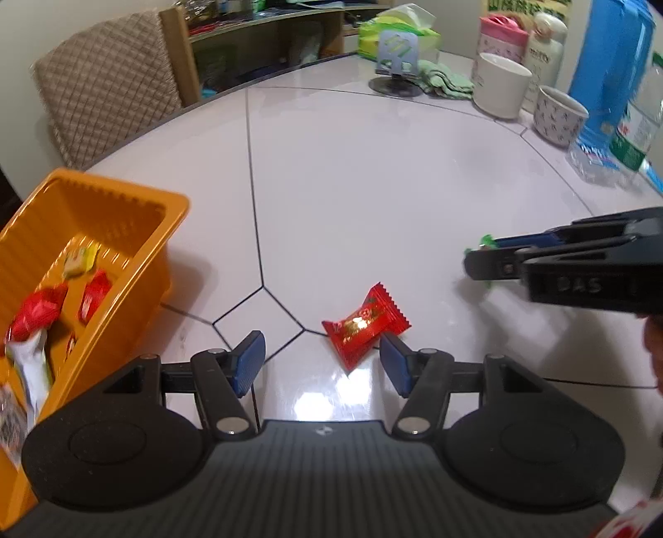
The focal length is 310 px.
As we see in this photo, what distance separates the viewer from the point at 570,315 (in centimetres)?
18.8

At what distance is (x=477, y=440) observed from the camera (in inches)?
1.98

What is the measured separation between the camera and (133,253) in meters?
0.221

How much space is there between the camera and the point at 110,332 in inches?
5.66

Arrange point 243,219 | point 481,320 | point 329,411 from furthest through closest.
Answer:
1. point 243,219
2. point 481,320
3. point 329,411

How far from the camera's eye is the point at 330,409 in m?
0.164

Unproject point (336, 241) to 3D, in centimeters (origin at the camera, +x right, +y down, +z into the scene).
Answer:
(0.9, -1.6, 23.8)

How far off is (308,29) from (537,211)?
1149 mm

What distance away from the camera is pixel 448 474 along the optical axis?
0.144 feet

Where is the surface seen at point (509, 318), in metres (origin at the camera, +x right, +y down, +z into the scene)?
(0.135, 0.041, 0.192)

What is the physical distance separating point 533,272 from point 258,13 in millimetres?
1080

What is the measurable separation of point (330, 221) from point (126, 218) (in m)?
0.164

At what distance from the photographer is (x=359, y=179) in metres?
0.283

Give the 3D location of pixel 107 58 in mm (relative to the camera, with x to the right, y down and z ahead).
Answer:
(-647, -607, 592)

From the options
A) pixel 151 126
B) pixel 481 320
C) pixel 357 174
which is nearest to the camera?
pixel 481 320

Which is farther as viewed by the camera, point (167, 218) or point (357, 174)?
point (357, 174)

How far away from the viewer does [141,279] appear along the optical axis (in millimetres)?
164

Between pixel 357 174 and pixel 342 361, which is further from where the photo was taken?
pixel 357 174

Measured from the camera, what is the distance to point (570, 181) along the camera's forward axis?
0.962 ft

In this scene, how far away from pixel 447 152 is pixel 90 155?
998mm

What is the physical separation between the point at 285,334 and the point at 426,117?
33.4 centimetres

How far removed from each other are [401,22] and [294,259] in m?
0.519

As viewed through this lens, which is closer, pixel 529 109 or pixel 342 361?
pixel 342 361
